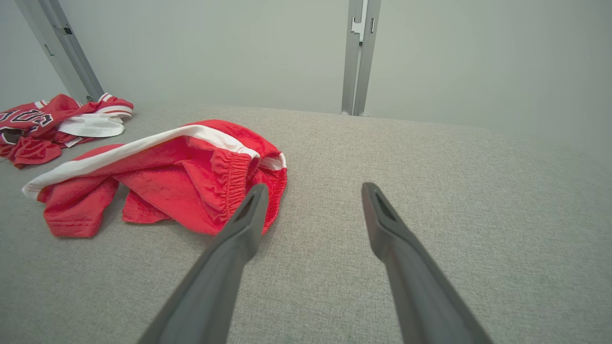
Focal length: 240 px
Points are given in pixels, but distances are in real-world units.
[request] For the log: distance between point (246, 93) and point (169, 288)? Roughly is fine.
[reply] It comes to 72 cm.
[request] For the log: distance between point (353, 78) and point (438, 180)? Roughly is fine.
[reply] It comes to 50 cm.
[request] For the log: distance between point (224, 236) and point (464, 168)? Roughly is fine.
[reply] It comes to 36 cm.
[request] In this picture, how far from the camera is point (353, 78)? Roughly is fine.
[reply] Maybe 71 cm.
[request] Out of point (464, 168) and point (246, 93), which one is the farther away?
[reply] It would be point (246, 93).
